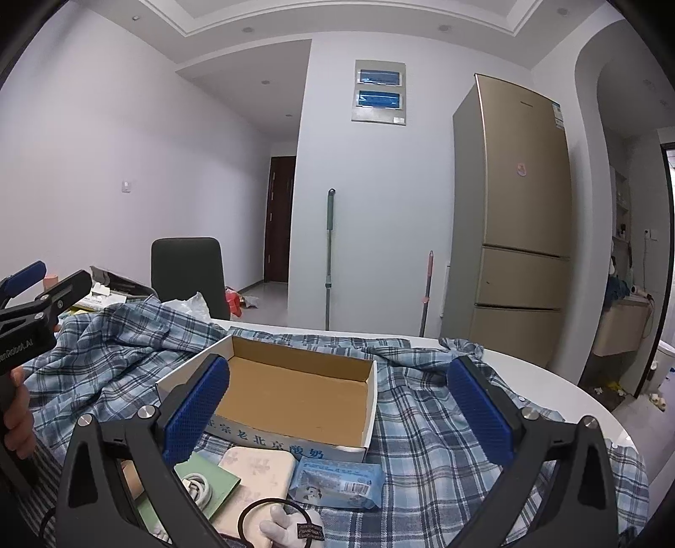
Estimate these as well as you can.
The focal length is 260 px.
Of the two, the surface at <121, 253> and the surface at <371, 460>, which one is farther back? the surface at <121, 253>
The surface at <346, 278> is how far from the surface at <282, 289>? roughly 2.63 m
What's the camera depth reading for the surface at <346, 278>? roughly 1.50 m
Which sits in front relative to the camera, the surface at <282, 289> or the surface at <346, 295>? the surface at <346, 295>
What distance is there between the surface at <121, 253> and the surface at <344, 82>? roughly 1.94 m
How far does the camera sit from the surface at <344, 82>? roughly 1.29 m
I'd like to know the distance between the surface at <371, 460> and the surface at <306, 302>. roughly 1.36 m
